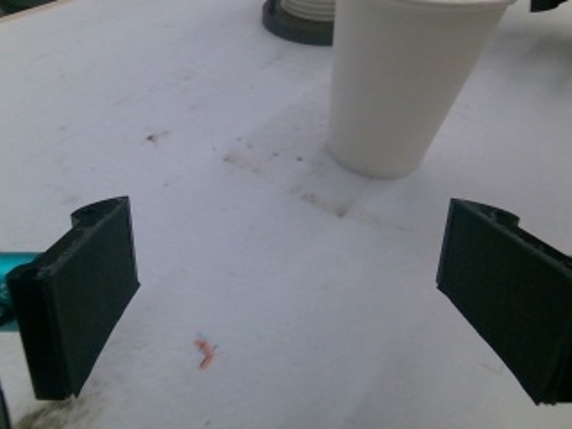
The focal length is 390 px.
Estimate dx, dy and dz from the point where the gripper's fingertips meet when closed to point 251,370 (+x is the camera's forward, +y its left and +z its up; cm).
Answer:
(2.2, 1.2, -4.8)

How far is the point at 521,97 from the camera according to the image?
28.6cm

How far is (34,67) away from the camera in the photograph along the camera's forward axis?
27.9 cm

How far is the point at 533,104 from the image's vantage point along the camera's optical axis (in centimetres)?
28.0

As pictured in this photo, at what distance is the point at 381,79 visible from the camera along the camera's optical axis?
0.174m

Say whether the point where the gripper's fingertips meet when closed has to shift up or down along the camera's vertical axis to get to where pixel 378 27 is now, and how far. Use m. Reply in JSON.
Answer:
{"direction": "up", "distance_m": 0.082}

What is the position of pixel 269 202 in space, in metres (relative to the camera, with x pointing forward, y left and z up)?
(0.195, 0.009, 0.006)

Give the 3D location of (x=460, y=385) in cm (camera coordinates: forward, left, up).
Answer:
(14.0, -6.0, -5.9)

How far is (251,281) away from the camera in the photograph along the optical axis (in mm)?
162

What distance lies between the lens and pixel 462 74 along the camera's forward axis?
0.174 meters

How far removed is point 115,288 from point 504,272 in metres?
0.085

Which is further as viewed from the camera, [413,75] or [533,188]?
[533,188]

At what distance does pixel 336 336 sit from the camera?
0.148 metres

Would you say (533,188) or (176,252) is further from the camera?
(533,188)

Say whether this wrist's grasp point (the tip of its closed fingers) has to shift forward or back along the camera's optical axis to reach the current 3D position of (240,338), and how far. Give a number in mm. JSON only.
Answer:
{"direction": "forward", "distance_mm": 30}

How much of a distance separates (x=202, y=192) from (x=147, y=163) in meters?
0.040

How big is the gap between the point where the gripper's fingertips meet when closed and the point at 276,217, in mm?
75

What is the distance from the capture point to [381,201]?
20.2cm

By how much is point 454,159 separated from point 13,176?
245mm

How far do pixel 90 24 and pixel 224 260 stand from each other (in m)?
0.298

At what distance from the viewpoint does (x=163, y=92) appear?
26.3cm

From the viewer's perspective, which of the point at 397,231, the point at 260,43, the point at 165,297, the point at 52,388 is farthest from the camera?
the point at 260,43

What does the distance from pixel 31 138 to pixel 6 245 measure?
0.085 metres

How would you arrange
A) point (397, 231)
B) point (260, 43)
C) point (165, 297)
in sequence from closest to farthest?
point (165, 297), point (397, 231), point (260, 43)

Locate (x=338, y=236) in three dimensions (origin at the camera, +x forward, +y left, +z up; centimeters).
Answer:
(18.3, -2.4, -1.0)

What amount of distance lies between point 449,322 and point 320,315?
5.0 centimetres

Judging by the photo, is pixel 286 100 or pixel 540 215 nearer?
pixel 540 215
